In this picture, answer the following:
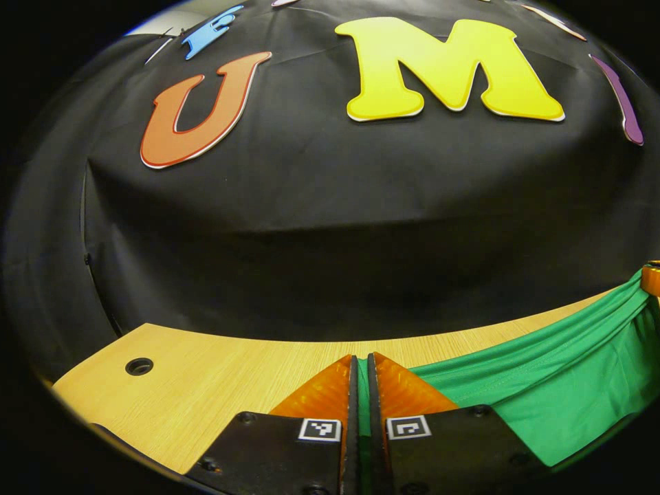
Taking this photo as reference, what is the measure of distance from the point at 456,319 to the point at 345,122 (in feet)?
1.138

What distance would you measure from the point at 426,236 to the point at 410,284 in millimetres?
73

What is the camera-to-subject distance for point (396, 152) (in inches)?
9.56

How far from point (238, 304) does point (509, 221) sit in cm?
43.9

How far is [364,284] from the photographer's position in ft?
0.916

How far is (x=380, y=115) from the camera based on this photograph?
23.9 cm

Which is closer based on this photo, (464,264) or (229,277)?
(464,264)

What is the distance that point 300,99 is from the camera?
0.249 metres

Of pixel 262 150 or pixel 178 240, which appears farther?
pixel 178 240

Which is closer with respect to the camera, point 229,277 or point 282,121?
point 282,121

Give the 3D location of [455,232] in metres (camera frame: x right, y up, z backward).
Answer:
(0.160, 0.023, -0.249)

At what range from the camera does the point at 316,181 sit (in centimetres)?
26.1

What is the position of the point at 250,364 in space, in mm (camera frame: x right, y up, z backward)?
(-104, -162, -227)

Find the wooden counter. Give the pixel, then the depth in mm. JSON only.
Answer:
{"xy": [207, 385], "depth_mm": 178}

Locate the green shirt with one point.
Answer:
(558, 392)

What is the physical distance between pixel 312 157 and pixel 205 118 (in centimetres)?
23.9

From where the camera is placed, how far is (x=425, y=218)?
248 mm

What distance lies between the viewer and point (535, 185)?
20.8 centimetres

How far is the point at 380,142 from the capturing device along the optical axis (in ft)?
0.804
